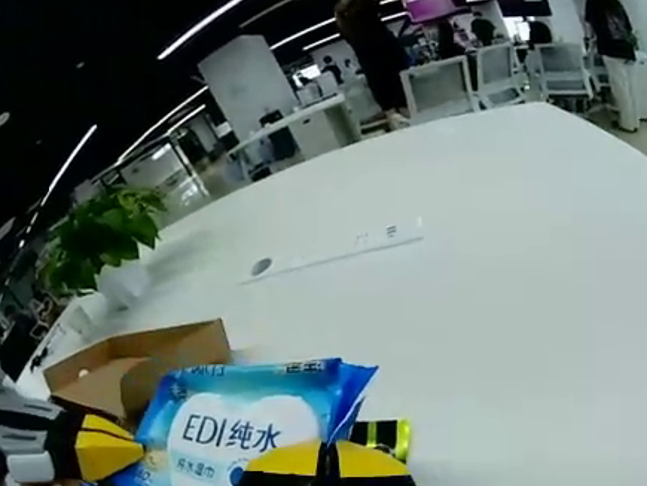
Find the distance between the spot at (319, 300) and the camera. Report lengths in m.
0.359 metres.
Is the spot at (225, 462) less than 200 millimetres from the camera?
Yes.
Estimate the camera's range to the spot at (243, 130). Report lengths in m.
5.276 metres.
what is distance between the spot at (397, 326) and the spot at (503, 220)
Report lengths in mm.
192 millimetres.
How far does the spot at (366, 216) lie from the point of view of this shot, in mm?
487 millimetres.
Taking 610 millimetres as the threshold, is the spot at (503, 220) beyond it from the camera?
No.
